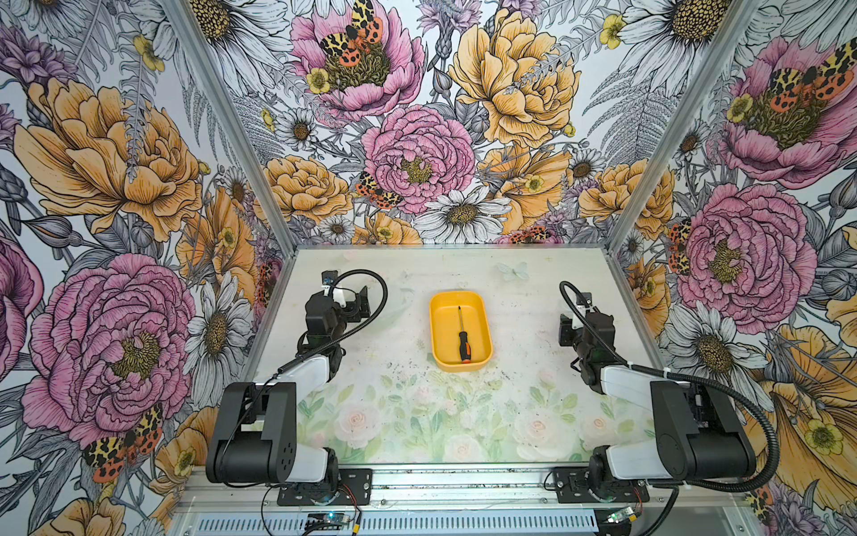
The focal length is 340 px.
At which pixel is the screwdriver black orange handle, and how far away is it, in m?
(465, 353), 0.930 m
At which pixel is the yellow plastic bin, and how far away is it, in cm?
(447, 323), 104.4 cm
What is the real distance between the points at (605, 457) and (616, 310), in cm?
54.0
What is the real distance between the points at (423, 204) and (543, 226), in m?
0.44
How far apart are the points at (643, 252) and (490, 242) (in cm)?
50.8
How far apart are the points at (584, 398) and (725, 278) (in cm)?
43.9
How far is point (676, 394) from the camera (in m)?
0.48
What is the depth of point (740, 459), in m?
0.43
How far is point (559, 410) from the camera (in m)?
0.87
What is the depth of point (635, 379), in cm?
58.0
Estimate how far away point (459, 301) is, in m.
1.09
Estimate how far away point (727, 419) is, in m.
0.46
